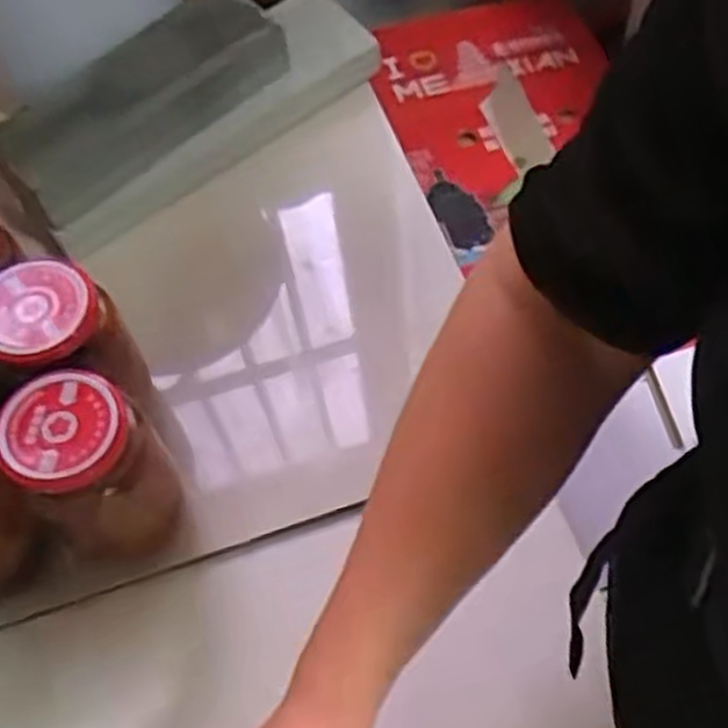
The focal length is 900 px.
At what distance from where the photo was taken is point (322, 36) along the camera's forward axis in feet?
2.45

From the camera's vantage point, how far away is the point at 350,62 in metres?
0.75

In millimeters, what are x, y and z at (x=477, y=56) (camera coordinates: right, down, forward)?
(116, -307, 956)

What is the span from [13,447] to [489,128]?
1.927 feet

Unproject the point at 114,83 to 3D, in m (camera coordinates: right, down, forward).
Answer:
(-0.180, -0.201, 0.698)

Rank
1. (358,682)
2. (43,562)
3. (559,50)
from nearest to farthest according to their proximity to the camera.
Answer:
1. (358,682)
2. (43,562)
3. (559,50)

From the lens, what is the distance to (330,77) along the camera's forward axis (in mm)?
748

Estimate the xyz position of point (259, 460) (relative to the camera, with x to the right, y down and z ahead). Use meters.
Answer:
(-0.245, 0.230, 2.125)

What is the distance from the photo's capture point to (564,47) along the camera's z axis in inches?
38.21

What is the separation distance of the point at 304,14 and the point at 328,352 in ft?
3.81

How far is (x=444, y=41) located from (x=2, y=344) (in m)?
0.60

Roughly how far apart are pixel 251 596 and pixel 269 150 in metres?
0.38

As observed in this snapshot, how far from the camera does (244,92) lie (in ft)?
2.35

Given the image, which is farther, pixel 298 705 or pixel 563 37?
pixel 563 37

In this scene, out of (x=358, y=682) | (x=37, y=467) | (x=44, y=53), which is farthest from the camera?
(x=44, y=53)

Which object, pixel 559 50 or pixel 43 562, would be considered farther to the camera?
pixel 559 50

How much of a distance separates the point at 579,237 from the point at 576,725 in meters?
0.30

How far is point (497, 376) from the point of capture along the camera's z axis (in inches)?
14.95

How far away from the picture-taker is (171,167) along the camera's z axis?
71.2cm

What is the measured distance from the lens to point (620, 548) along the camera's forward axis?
16.90 inches

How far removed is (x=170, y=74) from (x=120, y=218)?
11.2 centimetres

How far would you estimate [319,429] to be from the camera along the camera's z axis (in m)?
2.10

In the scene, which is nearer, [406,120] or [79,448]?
[79,448]
